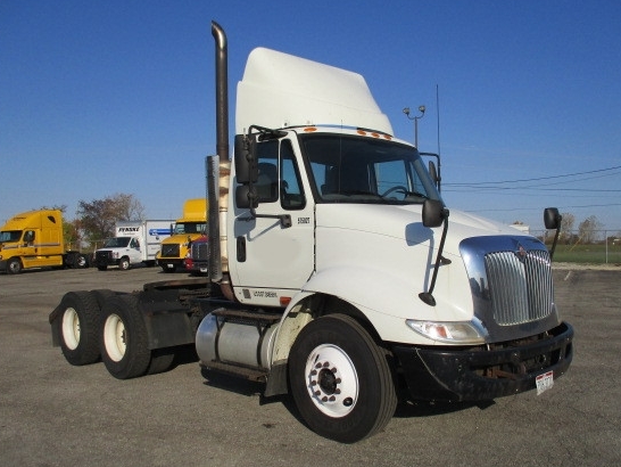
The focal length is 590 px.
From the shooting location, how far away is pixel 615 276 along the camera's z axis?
2360 cm

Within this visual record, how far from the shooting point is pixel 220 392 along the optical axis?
6603 millimetres

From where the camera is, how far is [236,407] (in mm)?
6017

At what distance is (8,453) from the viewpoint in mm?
4774

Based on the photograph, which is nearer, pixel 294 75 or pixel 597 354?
pixel 294 75

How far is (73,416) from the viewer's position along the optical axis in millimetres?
5770

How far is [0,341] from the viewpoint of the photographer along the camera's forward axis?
10.2 m

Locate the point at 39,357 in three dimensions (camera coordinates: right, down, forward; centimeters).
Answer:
(-403, 183, 879)

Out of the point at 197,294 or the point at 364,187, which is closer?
the point at 364,187

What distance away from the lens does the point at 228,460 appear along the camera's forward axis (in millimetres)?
4556

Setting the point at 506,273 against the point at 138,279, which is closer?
the point at 506,273

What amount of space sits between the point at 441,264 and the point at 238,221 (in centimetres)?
246

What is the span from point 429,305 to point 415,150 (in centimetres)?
251

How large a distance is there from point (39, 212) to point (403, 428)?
36148 millimetres

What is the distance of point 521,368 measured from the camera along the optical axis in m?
4.68

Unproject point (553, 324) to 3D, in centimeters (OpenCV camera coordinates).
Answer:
(216, 80, 527)

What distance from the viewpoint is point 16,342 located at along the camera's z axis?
1008cm

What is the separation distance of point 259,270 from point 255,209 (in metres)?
0.63

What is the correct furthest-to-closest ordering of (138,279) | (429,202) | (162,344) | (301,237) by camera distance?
(138,279), (162,344), (301,237), (429,202)

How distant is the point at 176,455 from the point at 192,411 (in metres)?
1.19

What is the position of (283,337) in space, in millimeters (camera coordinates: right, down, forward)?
(-248, 967, 5501)

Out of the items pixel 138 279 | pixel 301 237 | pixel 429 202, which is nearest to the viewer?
pixel 429 202

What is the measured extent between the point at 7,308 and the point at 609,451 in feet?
49.7
